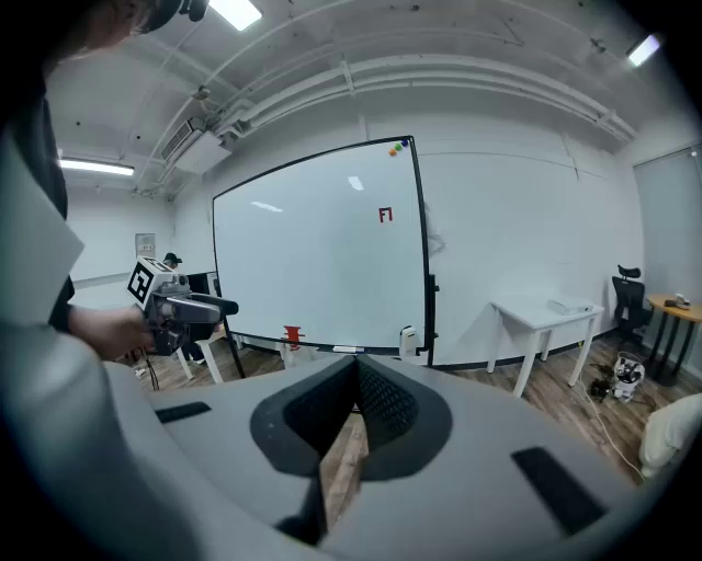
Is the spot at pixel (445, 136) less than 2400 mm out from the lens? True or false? true
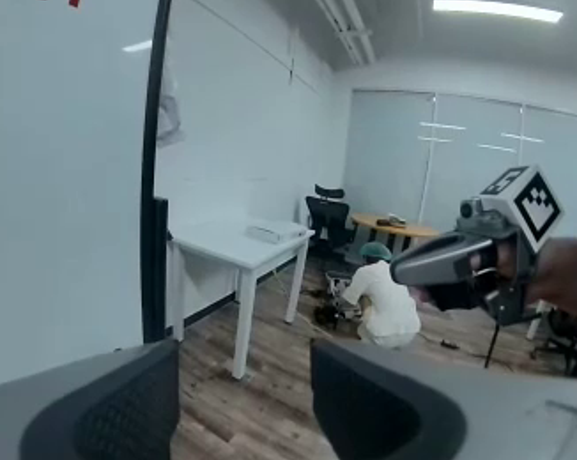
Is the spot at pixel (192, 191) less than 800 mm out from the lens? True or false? false
